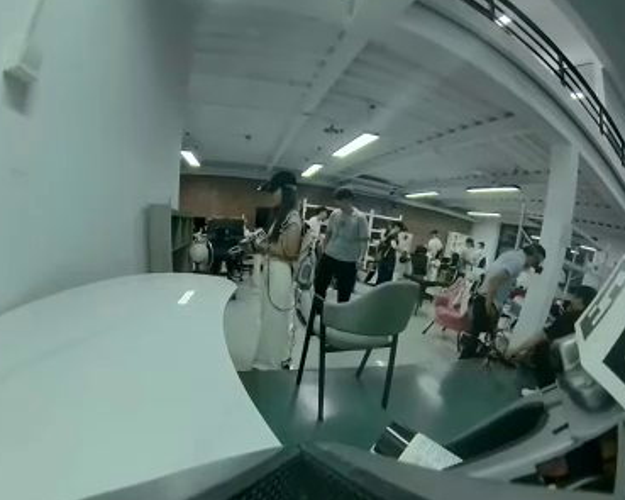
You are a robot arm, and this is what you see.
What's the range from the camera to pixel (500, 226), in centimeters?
Approx. 480.0 centimeters
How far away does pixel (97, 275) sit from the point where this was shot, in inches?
Approx. 31.6 inches
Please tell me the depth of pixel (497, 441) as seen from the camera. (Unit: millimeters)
Approx. 140 millimeters
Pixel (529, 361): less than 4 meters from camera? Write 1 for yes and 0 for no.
1
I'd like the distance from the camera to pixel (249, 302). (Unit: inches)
Approx. 146.6 inches
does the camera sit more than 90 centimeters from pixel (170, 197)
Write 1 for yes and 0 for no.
1
